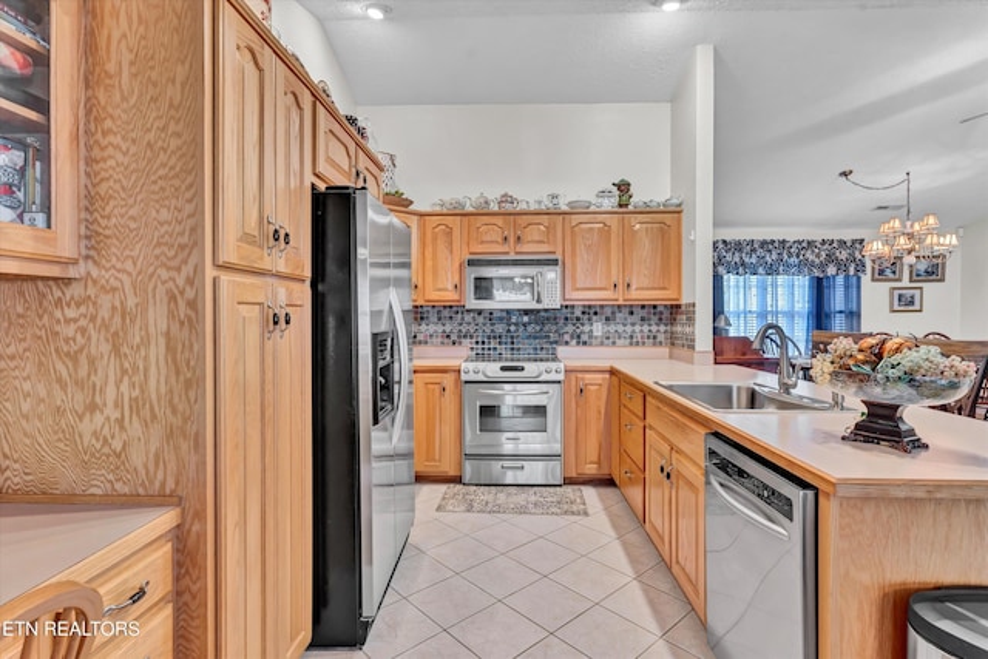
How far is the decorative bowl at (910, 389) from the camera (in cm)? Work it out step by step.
Edges: (826, 384), (972, 385)
Actual span ≈ 36.5 cm
Span in pixels = √((972 − 826)² + (385 − 384)²) = 146 px
Focal length ≈ 460 px
Distance = focal length × actual span / span in pixels = 460 × 36.5 / 146 = 115.0 cm
